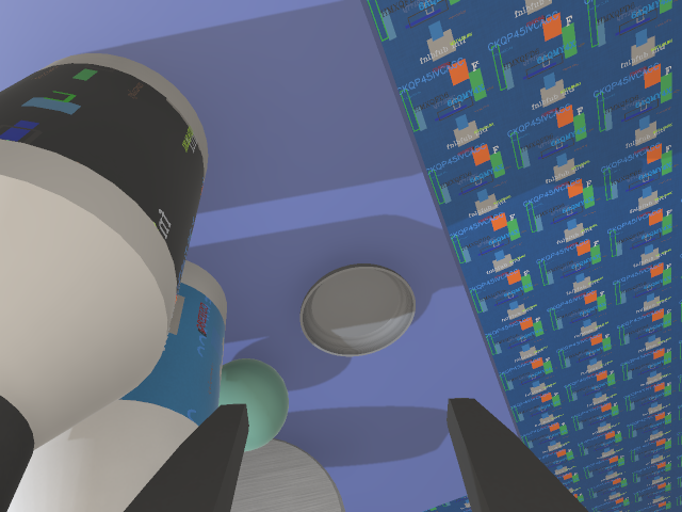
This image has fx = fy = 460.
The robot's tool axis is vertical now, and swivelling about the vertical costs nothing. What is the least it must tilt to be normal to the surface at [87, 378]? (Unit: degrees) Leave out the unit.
56
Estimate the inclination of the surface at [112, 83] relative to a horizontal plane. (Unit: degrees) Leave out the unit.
90
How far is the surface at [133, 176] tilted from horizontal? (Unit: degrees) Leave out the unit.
90
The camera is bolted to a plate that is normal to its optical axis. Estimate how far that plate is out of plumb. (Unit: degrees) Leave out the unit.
55
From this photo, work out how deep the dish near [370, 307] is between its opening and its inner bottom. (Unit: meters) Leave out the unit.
0.007
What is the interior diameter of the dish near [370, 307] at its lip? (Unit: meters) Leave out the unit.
0.049
